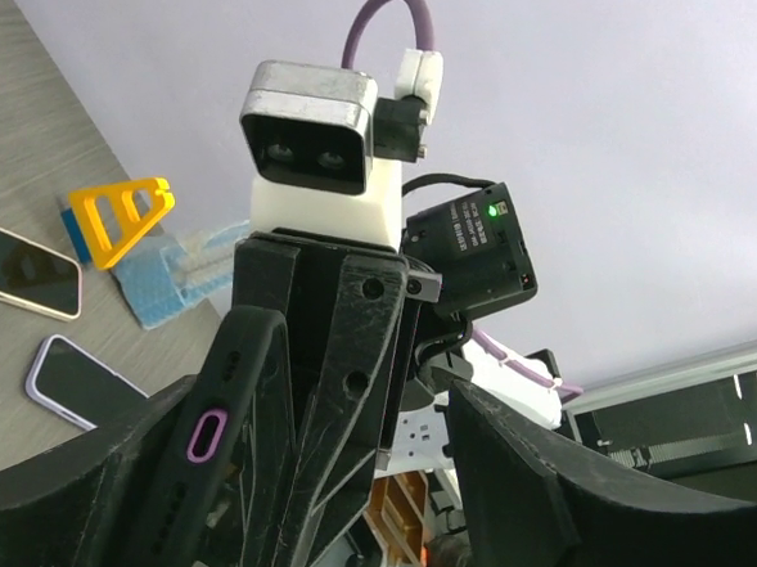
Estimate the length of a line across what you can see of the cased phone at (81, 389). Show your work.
Actual size ≈ 7.5 cm
Endpoints: (63, 417), (101, 361)
Apparent size = √((101 - 63)² + (417 - 361)²) = 68 px
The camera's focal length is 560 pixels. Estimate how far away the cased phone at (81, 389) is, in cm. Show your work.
Depth = focal length × actual size / apparent size = 560 × 7.5 / 68 = 61.8 cm
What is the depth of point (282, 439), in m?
0.149
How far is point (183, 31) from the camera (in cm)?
72.1
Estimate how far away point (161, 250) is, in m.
0.687
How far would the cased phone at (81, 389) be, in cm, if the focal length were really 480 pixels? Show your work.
Depth = focal length × actual size / apparent size = 480 × 7.5 / 68 = 52.9 cm
